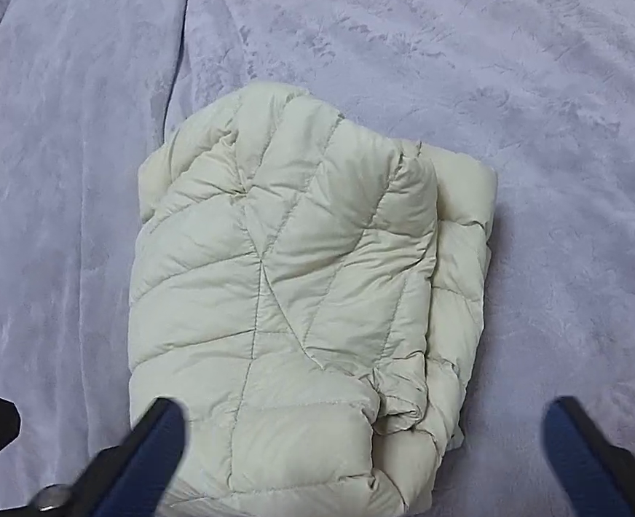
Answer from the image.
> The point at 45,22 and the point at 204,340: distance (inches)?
roughly 31.0 in
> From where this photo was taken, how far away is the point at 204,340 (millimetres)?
Looks like 240 mm.
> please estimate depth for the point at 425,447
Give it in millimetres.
It's roughly 208 mm from the lens.
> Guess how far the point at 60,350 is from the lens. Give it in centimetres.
About 39.8 cm.
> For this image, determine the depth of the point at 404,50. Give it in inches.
Estimated at 14.5 in.
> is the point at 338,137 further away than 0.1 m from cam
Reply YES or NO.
YES
